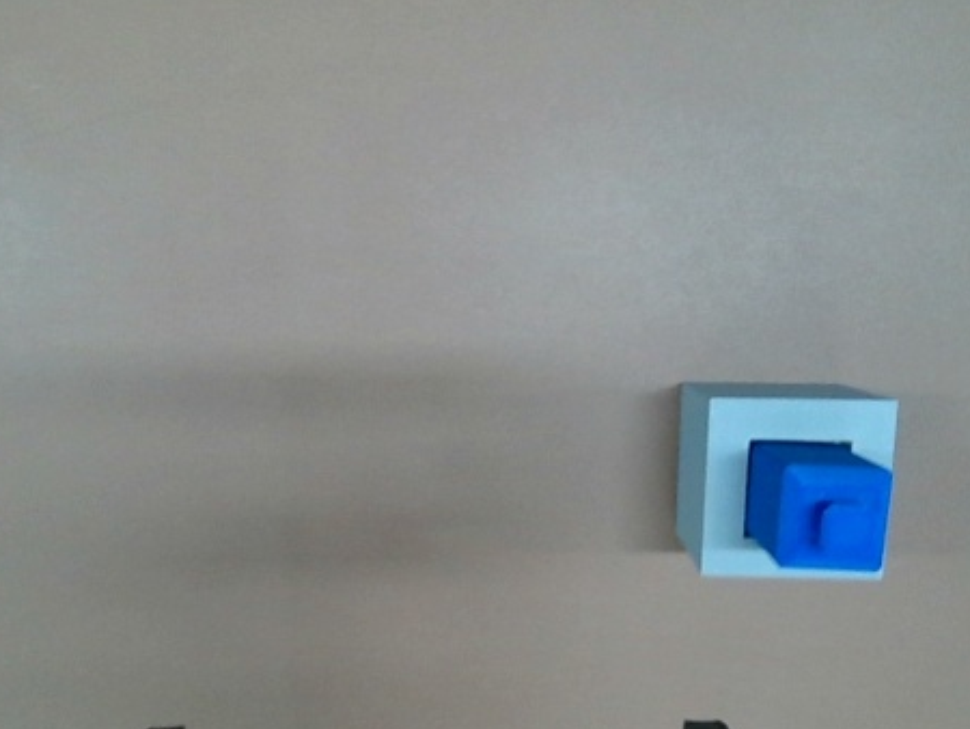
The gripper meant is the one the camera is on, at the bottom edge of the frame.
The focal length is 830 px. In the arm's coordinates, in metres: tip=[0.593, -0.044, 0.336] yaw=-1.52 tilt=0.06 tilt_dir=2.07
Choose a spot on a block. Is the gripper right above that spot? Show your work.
Block: at (815, 497)
Spot straight below the gripper: (514, 433)
Error right in the image ≈ 0.133 m
Error up in the image ≈ -0.009 m
Image right, in the arm's axes = (cos(yaw), sin(yaw)) = (cos(-1.52), sin(-1.52)) = (0.051, -0.999)
Image up, in the arm's axes = (-sin(yaw), cos(yaw)) = (0.999, 0.051)
Move = error right × image right + error up × image up = 0.133 × (0.051, -0.999) + (-0.009) × (0.999, 0.051) = (-0.002, -0.133) m
Goal = tip + move = (0.593, -0.044) + (-0.002, -0.133) = (0.591, -0.177) m
Distance to move = √((-0.002)² + (-0.133)²) = 0.133 m
Lined up (within 0.02 m)? 0.133 ≥ 0.02, so no
